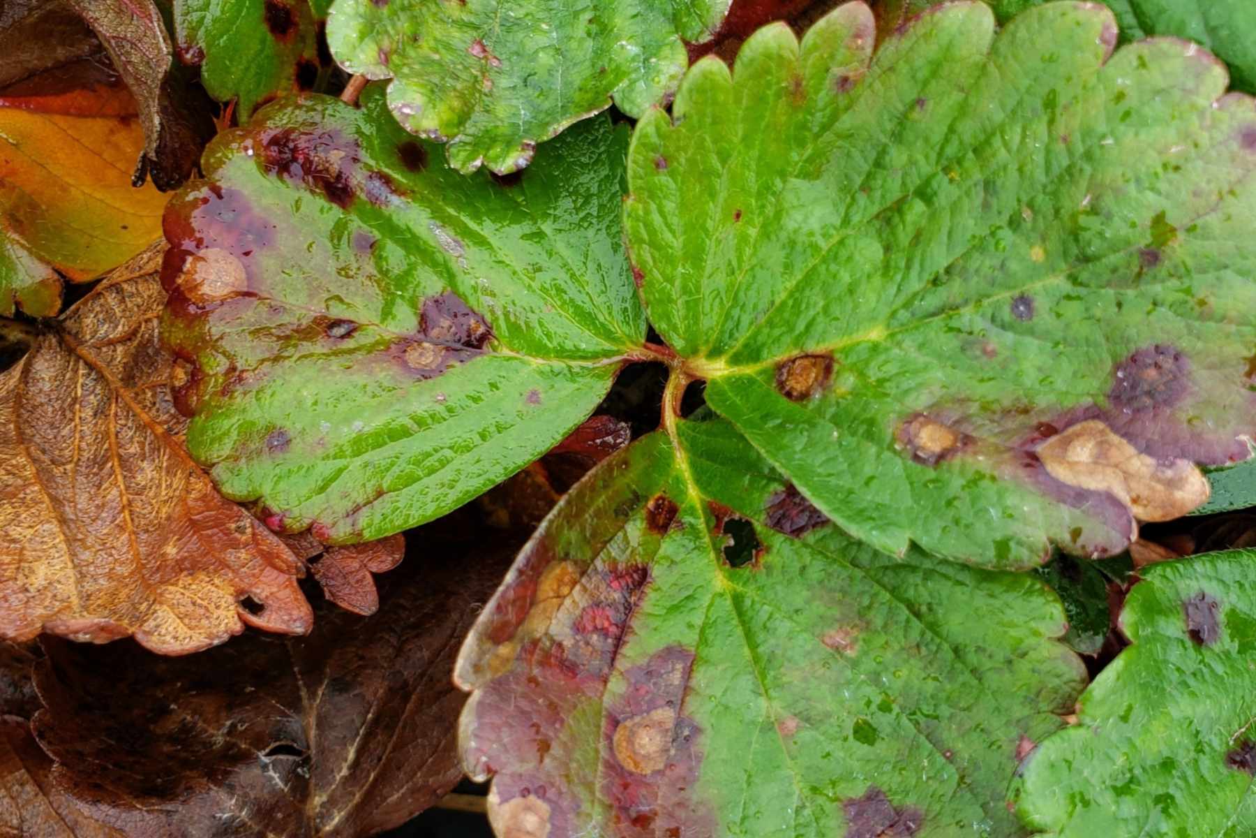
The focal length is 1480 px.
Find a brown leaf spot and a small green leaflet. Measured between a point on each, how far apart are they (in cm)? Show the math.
Brown leaf spot: pixel (1123, 471), depth ≈ 14.8 cm
Small green leaflet: pixel (389, 312), depth ≈ 16.3 cm
Difference across the image ≈ 7.8 cm
Depth difference = 16.3 - 14.8 = 1.5 cm
Straight-line distance = √(difference across the image² + depth difference²) = √(7.8² + 1.5²) = 7.9 cm
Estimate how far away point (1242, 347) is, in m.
0.145
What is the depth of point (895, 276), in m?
0.152
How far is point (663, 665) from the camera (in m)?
0.159
